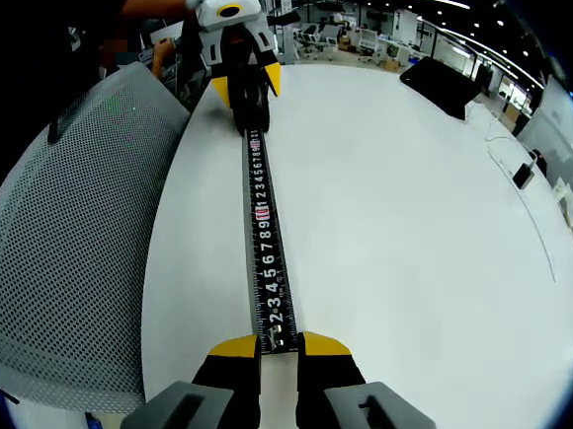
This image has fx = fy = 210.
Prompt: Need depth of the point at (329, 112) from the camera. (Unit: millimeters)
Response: 286 mm from the camera.

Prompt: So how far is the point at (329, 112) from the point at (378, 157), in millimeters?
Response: About 114 mm.

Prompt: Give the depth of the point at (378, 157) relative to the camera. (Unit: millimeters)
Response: Estimated at 223 mm.

